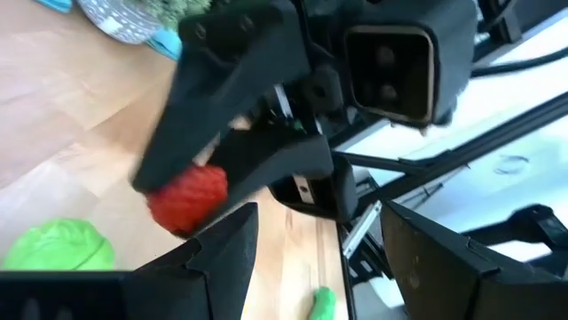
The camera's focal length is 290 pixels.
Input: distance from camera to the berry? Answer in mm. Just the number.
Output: 101
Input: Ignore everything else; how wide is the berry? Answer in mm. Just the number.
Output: 19
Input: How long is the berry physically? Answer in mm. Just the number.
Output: 29
